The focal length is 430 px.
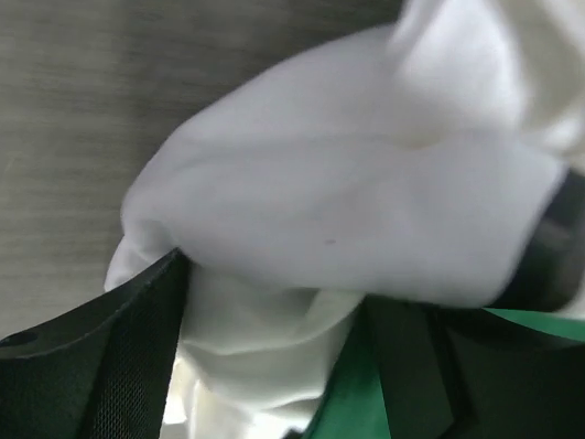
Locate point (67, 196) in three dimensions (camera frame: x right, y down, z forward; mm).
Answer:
(-70, -7, 133)

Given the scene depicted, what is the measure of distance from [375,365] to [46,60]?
0.449 feet

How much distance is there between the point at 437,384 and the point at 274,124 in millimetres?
82

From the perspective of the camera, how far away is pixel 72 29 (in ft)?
0.371

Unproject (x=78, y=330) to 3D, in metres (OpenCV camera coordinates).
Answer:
(-0.041, 0.021, 0.082)

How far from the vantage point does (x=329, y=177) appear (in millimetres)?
124

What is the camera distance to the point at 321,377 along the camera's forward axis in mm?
146

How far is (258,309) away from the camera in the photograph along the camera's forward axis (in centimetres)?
13.5

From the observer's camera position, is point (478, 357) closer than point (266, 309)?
Yes

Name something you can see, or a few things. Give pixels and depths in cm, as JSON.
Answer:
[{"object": "white t-shirt", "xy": [354, 204], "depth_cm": 12.0}]

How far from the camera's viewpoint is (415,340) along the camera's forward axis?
3.79 inches

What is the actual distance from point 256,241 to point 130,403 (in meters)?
0.050

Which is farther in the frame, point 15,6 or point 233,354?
point 233,354

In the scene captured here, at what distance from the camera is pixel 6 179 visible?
12.5 cm

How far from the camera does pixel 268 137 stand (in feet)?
0.422

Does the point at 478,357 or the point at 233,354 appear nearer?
the point at 478,357

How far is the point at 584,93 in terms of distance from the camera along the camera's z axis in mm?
139

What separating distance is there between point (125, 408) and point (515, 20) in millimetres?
153
